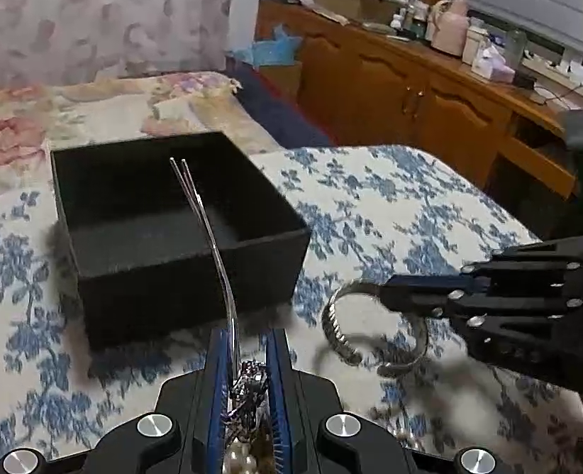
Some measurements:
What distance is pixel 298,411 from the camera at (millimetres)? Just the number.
85
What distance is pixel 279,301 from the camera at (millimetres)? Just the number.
269
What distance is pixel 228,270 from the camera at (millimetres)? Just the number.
225
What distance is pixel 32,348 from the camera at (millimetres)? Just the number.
202
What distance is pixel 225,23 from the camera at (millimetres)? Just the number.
2055
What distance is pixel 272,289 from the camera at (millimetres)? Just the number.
258
